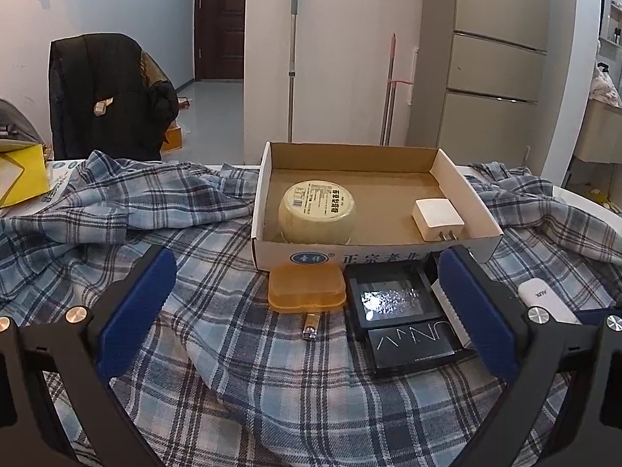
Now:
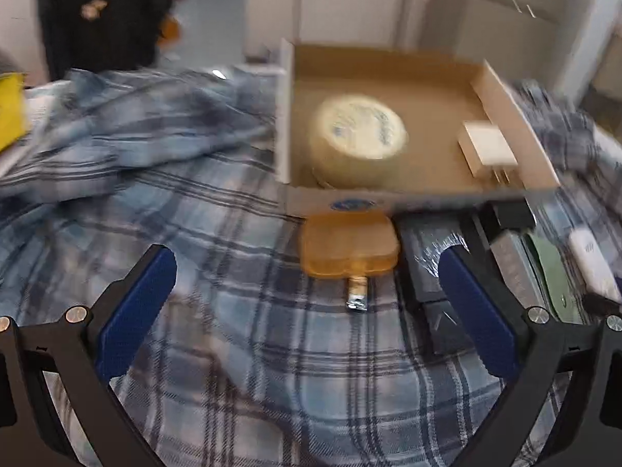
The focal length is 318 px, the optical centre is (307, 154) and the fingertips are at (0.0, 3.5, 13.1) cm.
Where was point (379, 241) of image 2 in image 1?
[329, 283]
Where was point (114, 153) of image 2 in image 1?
[124, 212]
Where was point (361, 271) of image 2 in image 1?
[315, 306]
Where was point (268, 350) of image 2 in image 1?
[235, 364]
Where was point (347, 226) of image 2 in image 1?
[305, 274]
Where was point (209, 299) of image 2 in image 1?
[191, 324]
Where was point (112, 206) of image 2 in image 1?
[119, 252]
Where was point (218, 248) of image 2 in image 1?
[202, 290]
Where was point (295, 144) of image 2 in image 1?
[267, 216]
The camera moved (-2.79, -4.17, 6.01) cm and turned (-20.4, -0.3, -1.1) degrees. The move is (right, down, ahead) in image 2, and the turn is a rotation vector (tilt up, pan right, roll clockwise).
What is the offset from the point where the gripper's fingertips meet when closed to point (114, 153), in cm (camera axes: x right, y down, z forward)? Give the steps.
Same point in image 1: (124, 212)
Lens distortion: too large to triangulate
Estimated depth ≈ 20.9 cm
Right of the camera ≈ -14.7 cm
Down from the camera ≈ -0.2 cm
Offset = (right, down, depth) − fingertips = (-14.7, -0.2, 20.9) − (0.0, 3.5, 13.1) = (-14.7, -3.7, 7.8) cm
Between the fingers? no
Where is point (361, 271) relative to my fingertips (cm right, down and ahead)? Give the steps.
Same point in image 1: (315, 306)
Lens distortion: too large to triangulate
Estimated depth ≈ 18.7 cm
Right of the camera ≈ 3.3 cm
Down from the camera ≈ 7.2 cm
Offset = (right, down, depth) − fingertips = (3.3, 7.2, 18.7) − (0.0, 3.5, 13.1) = (3.3, 3.7, 5.6) cm
Between the fingers? no
